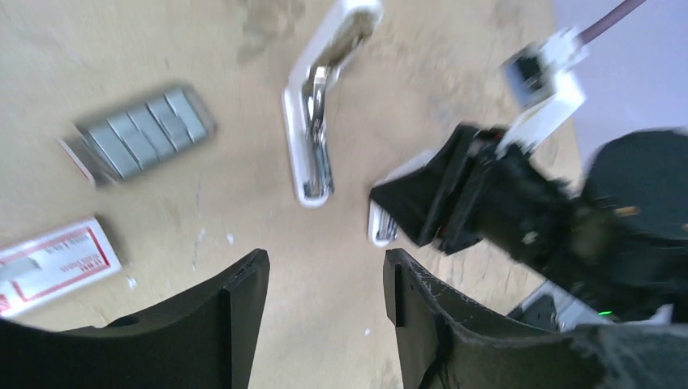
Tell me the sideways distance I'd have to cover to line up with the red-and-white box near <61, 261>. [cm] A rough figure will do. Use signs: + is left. +16
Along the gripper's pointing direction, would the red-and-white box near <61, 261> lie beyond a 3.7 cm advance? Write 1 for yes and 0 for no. 0
